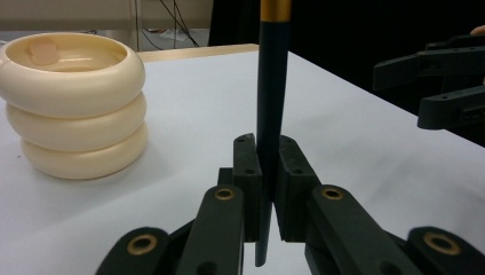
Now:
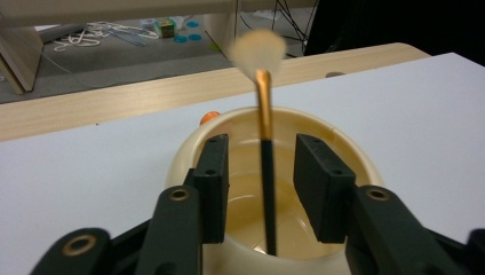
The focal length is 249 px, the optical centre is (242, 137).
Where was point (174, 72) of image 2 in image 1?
hidden
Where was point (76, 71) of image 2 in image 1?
out of view
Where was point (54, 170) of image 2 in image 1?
out of view
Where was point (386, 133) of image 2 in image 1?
[217, 88]
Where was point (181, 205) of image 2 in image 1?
on the gripper
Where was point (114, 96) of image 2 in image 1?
out of view
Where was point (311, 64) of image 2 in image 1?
[177, 54]
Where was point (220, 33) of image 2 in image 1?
hidden
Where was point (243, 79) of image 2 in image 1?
hidden
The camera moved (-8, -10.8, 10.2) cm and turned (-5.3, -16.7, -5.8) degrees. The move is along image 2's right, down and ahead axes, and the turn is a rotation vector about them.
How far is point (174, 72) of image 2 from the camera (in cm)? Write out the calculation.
In image 1: hidden, so can't triangulate
Depth ≈ 156.6 cm
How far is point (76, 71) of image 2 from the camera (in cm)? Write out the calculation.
In image 1: out of view, so can't triangulate
Depth ≈ 149.1 cm
